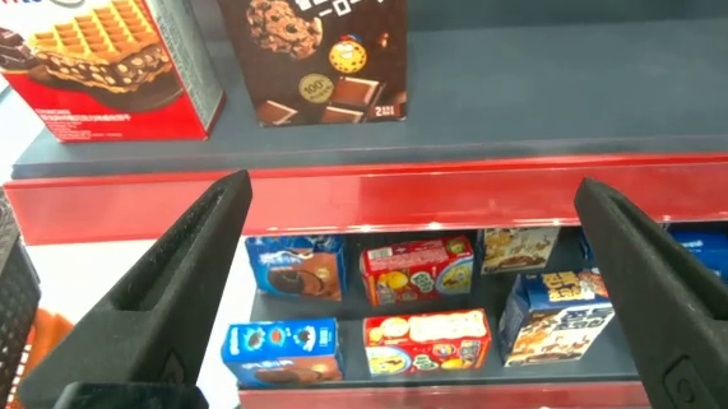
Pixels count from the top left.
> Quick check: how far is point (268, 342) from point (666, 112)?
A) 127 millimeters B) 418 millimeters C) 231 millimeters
B)
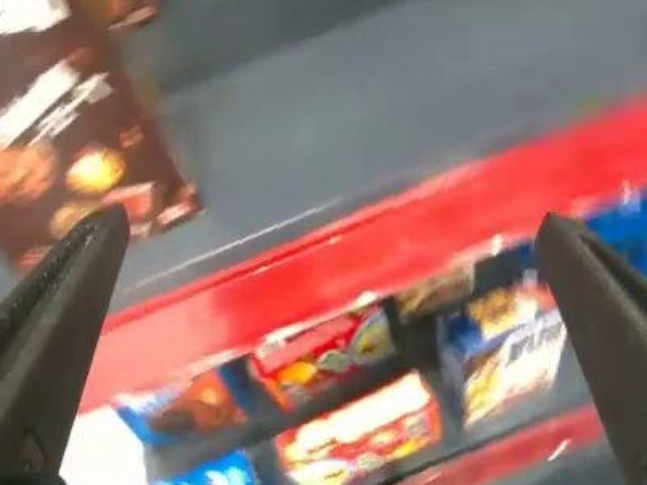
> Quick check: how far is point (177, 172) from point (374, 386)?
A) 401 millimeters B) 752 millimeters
A)
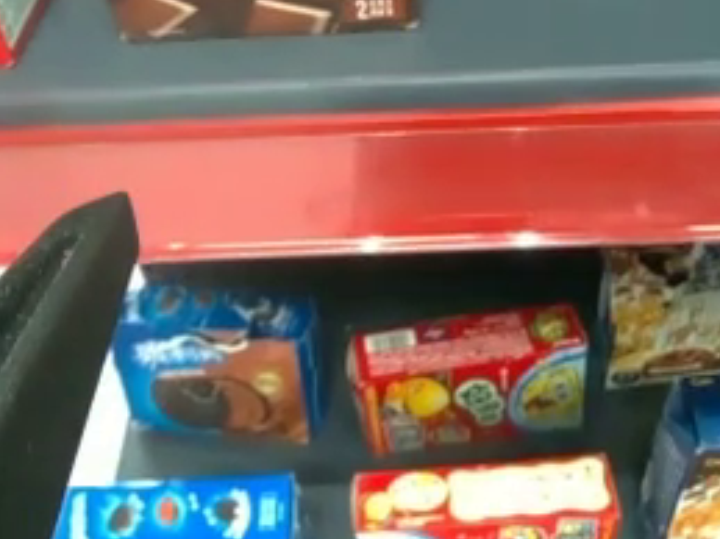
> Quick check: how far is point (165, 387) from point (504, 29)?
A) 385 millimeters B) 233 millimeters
A)
